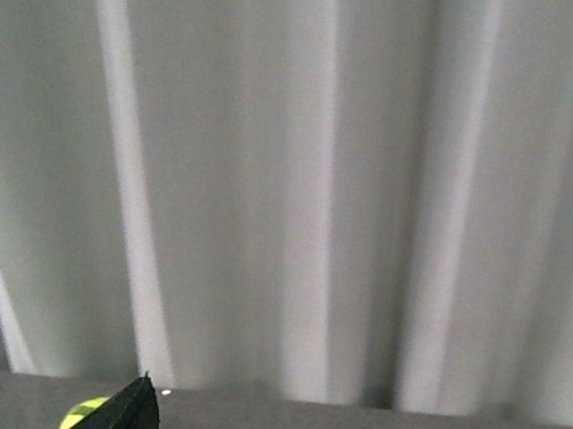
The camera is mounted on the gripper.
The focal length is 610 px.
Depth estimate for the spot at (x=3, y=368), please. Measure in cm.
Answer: 73.7 cm.
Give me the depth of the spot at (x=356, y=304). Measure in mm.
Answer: 602 mm.
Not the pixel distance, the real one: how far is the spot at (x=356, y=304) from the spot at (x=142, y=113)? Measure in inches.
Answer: 10.5 in.
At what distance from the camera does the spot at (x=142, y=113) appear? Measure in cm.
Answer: 53.4 cm.
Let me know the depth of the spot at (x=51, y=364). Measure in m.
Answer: 0.688 m.
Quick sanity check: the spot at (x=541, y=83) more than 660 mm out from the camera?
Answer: No.
